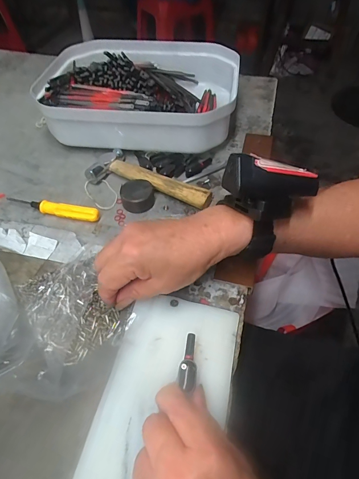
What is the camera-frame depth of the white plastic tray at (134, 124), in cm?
48.0
